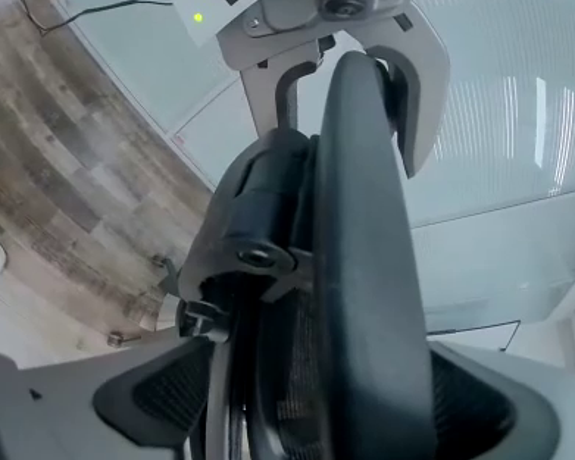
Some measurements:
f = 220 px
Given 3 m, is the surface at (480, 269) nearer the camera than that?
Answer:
yes
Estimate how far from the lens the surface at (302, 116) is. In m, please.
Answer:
0.891
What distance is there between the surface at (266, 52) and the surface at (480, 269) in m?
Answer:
1.848
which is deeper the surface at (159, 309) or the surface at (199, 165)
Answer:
surface at (199, 165)
